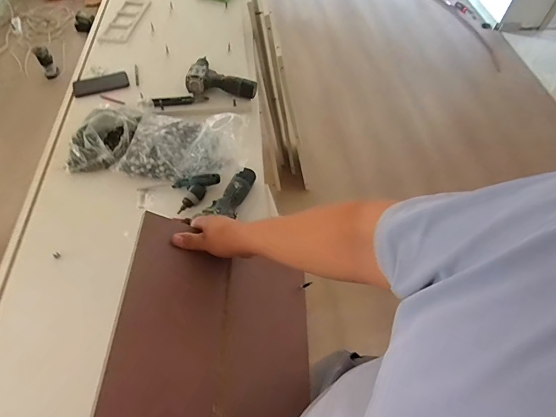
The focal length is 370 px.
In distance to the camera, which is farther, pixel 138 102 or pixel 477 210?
pixel 138 102

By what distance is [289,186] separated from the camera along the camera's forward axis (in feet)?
6.32

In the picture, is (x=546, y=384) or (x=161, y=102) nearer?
(x=546, y=384)

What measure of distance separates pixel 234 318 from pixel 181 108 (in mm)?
664

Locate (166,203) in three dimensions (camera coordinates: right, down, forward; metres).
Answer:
(-0.276, -0.013, 0.906)

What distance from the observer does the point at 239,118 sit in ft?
3.22

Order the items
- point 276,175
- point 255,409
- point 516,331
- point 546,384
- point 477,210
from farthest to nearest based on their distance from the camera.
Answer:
1. point 276,175
2. point 255,409
3. point 477,210
4. point 516,331
5. point 546,384

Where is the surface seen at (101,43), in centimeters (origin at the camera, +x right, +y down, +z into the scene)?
(-66.1, -61.9, 136.8)

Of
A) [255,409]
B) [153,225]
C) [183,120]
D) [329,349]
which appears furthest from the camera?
[329,349]

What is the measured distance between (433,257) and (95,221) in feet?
2.69

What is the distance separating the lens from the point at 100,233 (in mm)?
864

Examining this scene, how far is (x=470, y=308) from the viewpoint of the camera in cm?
23.1

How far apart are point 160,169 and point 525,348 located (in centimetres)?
87.8

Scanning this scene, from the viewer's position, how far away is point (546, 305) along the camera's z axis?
0.643ft

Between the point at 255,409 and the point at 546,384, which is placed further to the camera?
the point at 255,409

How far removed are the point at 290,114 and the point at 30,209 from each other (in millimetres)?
1180

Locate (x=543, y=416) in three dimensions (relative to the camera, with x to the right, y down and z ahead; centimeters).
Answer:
(12.9, 10.1, 17.7)

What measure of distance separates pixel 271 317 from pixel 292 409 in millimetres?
174

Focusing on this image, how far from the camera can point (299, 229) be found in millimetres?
504

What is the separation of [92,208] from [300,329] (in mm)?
589

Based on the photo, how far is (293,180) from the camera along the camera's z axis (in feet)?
6.26

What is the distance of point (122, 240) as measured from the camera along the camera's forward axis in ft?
2.77

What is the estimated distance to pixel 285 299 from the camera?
75.3cm
